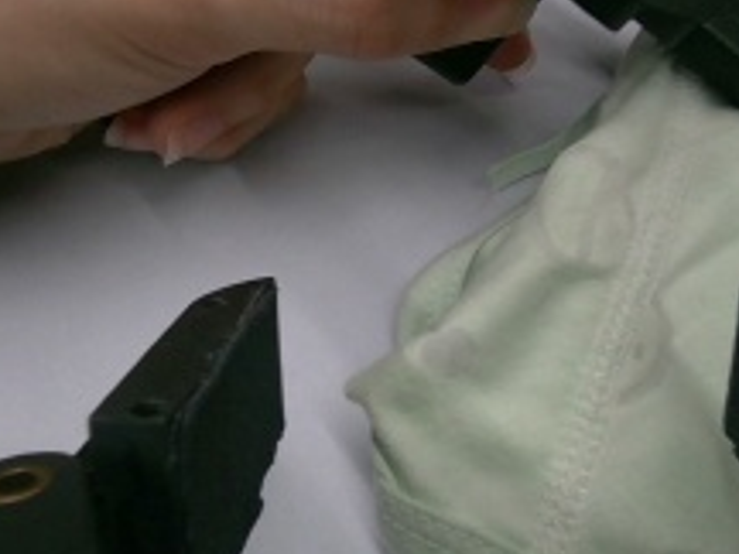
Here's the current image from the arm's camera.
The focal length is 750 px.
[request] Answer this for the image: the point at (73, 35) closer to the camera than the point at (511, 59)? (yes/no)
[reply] Yes.
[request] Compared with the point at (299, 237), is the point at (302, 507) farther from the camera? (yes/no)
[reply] No.
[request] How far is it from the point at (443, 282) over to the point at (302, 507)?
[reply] 47 mm.
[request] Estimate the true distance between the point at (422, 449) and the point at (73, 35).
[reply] 87 mm.
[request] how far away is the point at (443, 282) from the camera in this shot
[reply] 138 mm.
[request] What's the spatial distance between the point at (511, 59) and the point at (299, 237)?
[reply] 59 mm.
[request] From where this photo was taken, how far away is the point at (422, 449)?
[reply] 120 mm.
